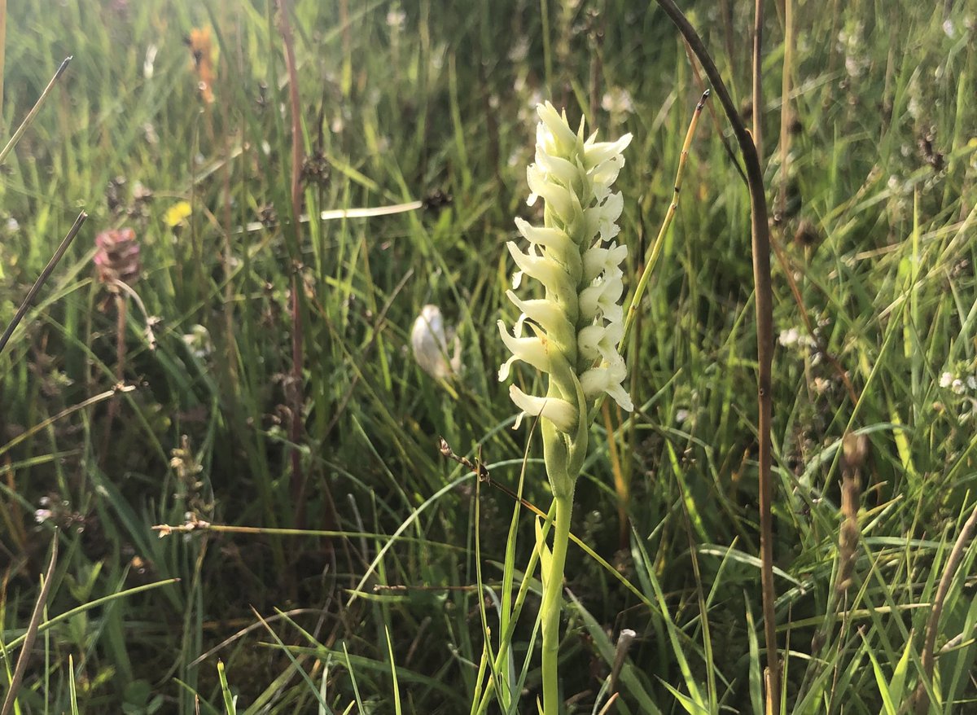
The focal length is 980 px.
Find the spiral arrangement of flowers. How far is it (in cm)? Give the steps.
Pixel: (568, 282)
Opposite edges: (562, 489), (566, 117)
Size in the image = sqrt((566 - 562)^2 + (489 - 117)^2) = 372 px
Physical size: about 5.2 cm
Depth = focal length * physical size / size in the image = 980 * 5.2 / 372 = 13.7 cm
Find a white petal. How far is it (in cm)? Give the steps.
Pixel: (546, 408)
Opposite edges: (509, 392), (576, 421)
Size in the image = sqrt((576 - 509)^2 + (421 - 392)^2) = 73 px
Physical size: about 1.0 cm
Depth = focal length * physical size / size in the image = 980 * 1.0 / 73 = 13.4 cm
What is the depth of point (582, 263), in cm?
13.7
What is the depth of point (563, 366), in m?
0.138
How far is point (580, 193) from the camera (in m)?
0.136
